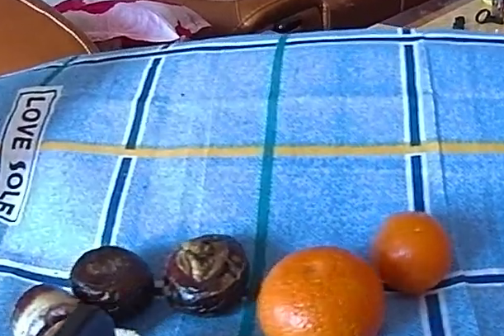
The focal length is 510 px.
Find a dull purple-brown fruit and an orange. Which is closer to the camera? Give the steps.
Dull purple-brown fruit: at (206, 273), depth ≈ 20.1 cm
Orange: at (321, 300), depth ≈ 17.1 cm
Depths: 17.1 < 20.1
Closer: orange
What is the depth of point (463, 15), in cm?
164.9
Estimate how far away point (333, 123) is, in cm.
27.6
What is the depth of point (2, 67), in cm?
79.9
